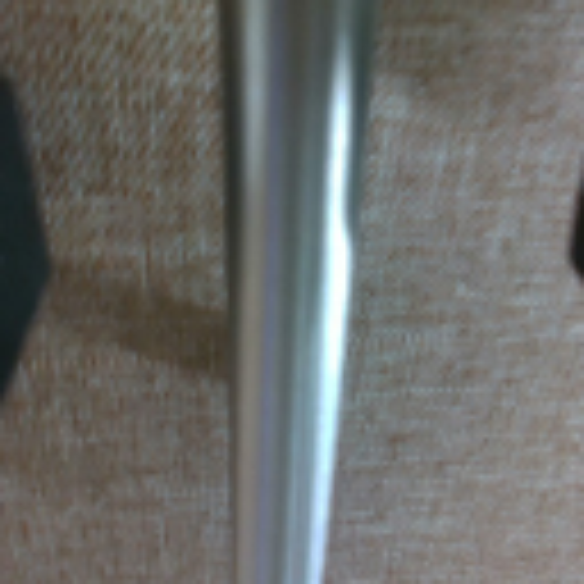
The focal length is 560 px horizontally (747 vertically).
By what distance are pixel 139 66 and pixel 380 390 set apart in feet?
0.196

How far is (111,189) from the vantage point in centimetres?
8.1

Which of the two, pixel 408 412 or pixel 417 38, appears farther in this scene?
pixel 408 412

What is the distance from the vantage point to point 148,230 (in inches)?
3.34

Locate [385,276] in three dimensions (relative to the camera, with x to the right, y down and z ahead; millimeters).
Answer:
(15, -2, 93)

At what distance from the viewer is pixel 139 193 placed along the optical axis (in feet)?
0.269

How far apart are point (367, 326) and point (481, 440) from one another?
0.114ft

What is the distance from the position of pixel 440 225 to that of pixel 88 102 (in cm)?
5.3

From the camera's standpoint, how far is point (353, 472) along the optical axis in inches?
4.53

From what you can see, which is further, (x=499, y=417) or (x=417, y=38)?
(x=499, y=417)

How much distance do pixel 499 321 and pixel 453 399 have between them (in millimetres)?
15

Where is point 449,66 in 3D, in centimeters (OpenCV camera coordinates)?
(2.1, -2.3, 7.8)

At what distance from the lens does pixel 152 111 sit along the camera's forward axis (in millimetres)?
77

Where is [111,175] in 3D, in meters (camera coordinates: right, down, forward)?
(-0.026, -0.012, 0.080)

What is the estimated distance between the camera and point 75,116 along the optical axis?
0.251ft

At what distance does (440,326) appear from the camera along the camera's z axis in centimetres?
9.9

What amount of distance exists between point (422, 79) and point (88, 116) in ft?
0.149

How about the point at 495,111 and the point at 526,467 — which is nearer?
the point at 495,111

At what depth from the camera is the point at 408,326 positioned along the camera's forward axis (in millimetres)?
98

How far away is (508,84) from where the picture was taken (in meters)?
0.080

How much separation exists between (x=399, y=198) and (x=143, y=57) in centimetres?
4.0
